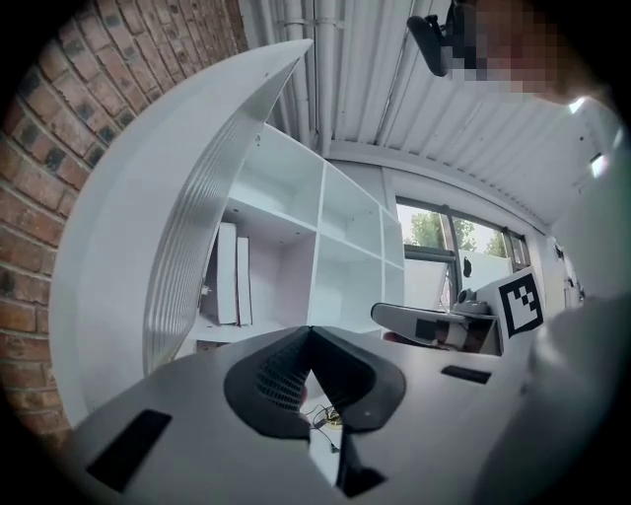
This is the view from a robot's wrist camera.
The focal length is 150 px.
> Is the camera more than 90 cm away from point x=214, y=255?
No
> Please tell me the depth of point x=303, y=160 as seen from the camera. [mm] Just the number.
537
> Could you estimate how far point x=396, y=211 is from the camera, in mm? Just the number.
1208
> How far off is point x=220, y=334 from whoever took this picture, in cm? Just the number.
25.3
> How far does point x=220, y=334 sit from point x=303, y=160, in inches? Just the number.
24.6
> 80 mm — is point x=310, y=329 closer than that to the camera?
No
